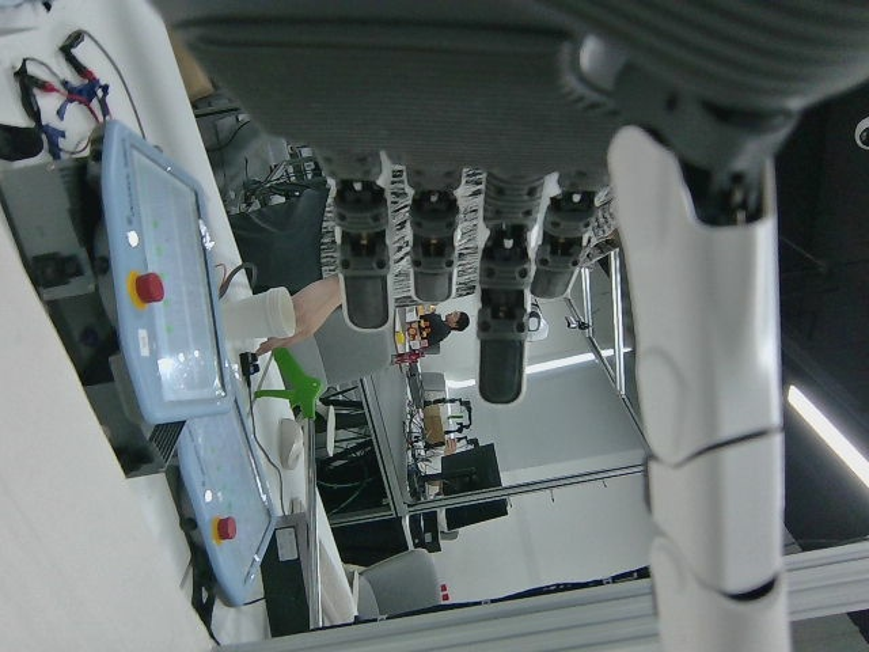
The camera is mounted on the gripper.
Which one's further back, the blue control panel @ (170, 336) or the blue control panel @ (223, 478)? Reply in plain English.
That's the blue control panel @ (223, 478).
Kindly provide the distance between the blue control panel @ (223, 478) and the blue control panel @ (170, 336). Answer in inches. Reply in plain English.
Roughly 11.6 in.
